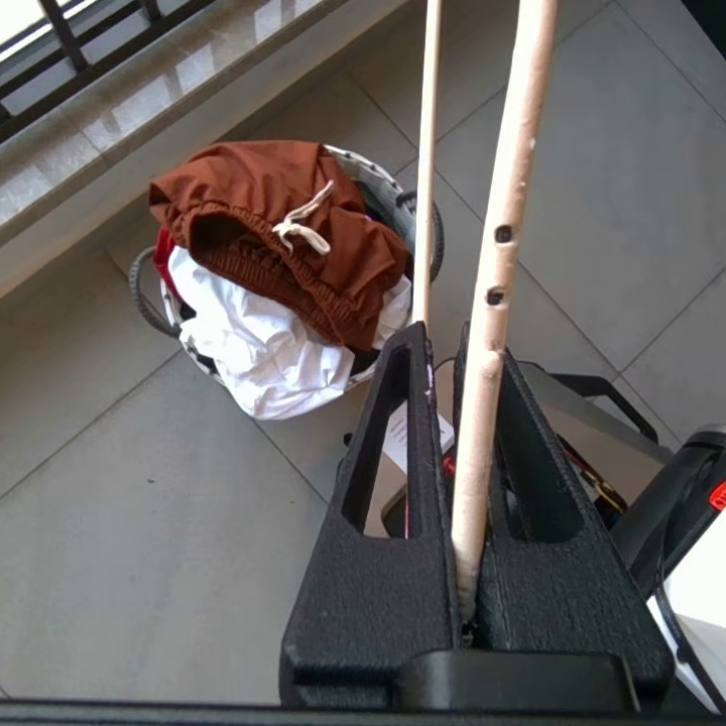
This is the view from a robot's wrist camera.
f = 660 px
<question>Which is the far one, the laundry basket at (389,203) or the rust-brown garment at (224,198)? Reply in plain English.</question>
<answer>Between the laundry basket at (389,203) and the rust-brown garment at (224,198), the greater distance from the camera belongs to the laundry basket.</answer>
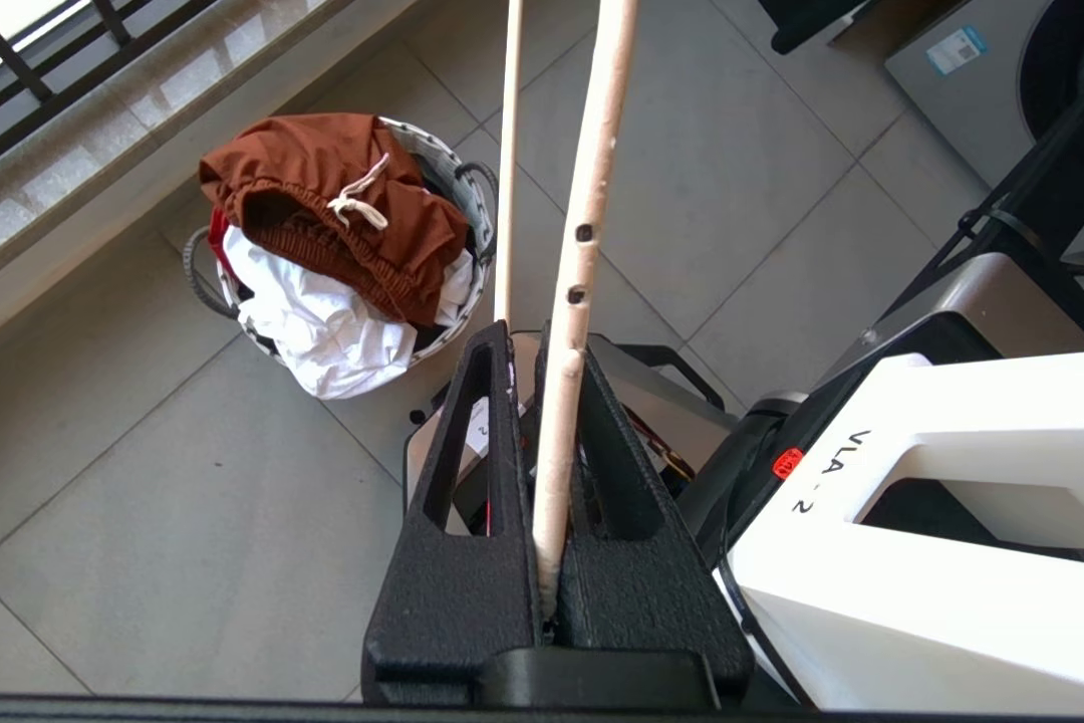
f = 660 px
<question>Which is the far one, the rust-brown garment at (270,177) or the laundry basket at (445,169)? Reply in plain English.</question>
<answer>Between the rust-brown garment at (270,177) and the laundry basket at (445,169), the greater distance from the camera belongs to the laundry basket.</answer>
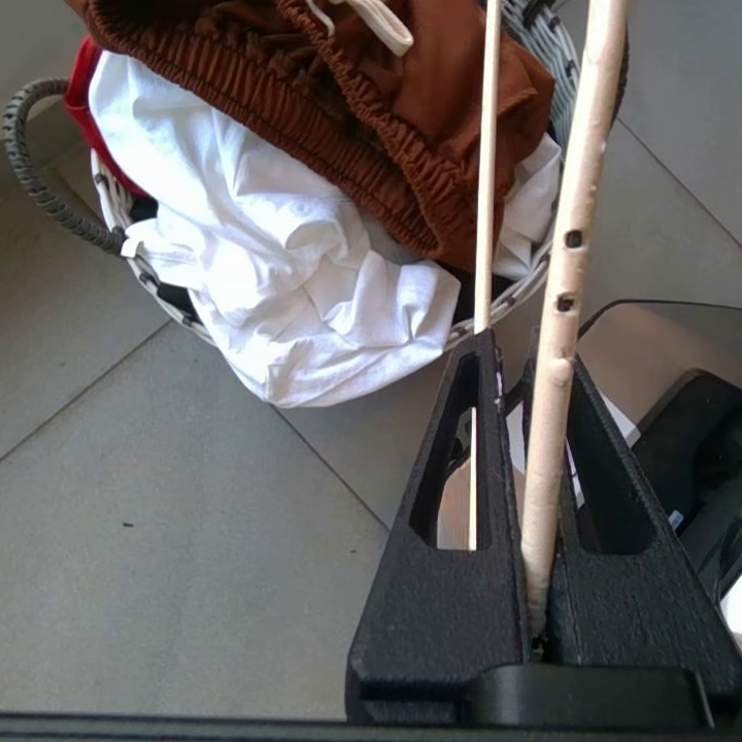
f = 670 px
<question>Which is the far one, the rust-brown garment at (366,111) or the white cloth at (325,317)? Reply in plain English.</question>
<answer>Between the rust-brown garment at (366,111) and the white cloth at (325,317), the greater distance from the camera belongs to the white cloth.</answer>
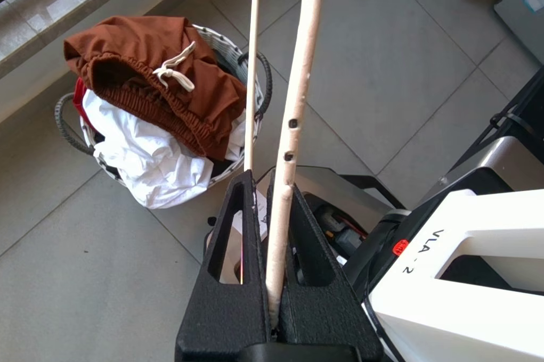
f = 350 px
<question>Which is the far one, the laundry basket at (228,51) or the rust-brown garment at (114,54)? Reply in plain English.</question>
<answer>Between the laundry basket at (228,51) and the rust-brown garment at (114,54), the greater distance from the camera belongs to the laundry basket.</answer>
